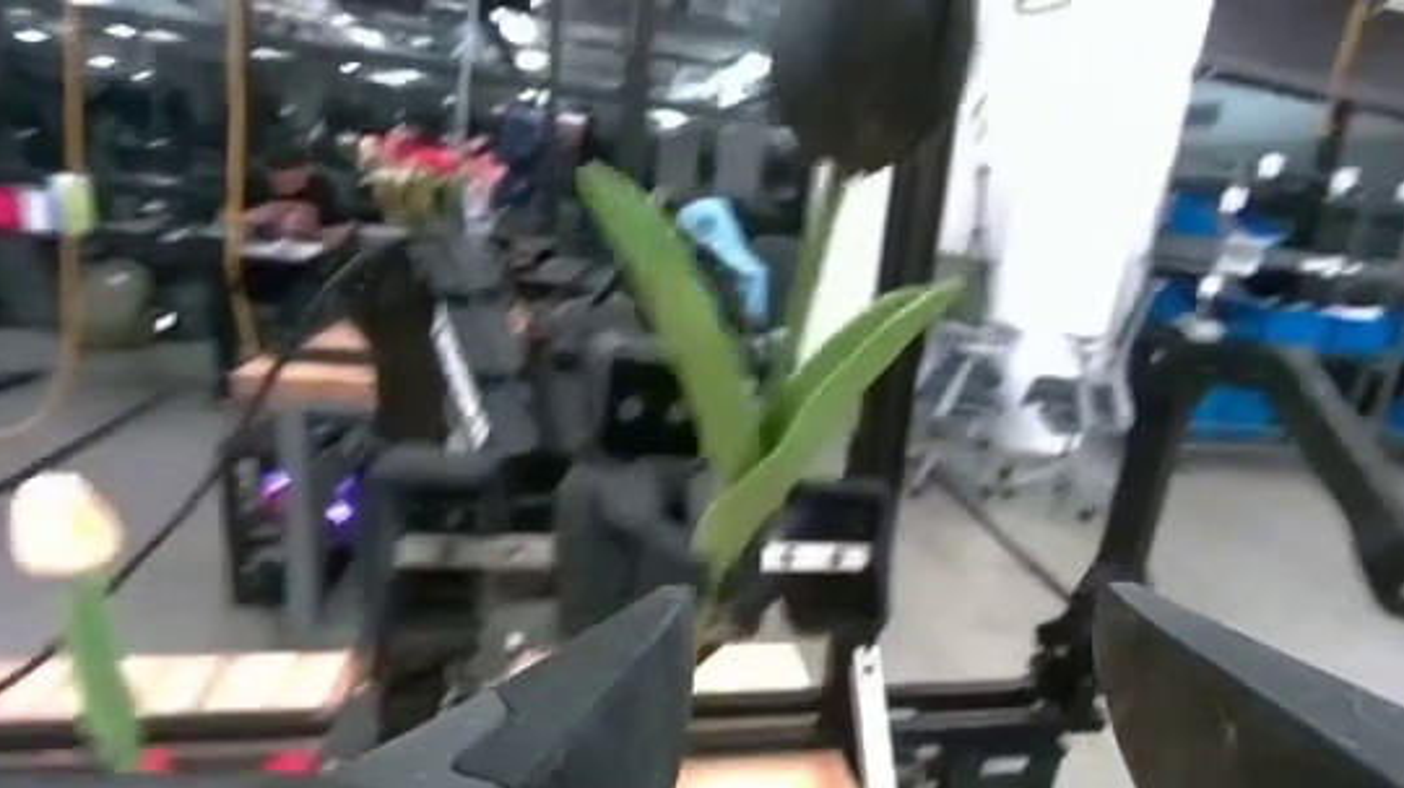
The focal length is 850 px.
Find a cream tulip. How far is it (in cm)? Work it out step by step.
Location: (61, 518)
Edge pixels: (49, 472), (75, 575)
Apparent size = √((75 − 49)² + (575 − 472)²) = 106 px
Actual size ≈ 4.6 cm
Depth = focal length × actual size / apparent size = 850 × 4.6 / 106 = 36.9 cm
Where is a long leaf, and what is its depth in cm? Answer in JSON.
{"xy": [731, 521], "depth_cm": 21.6}
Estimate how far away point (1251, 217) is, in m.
4.878
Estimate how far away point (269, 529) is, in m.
2.228
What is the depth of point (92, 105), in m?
3.541
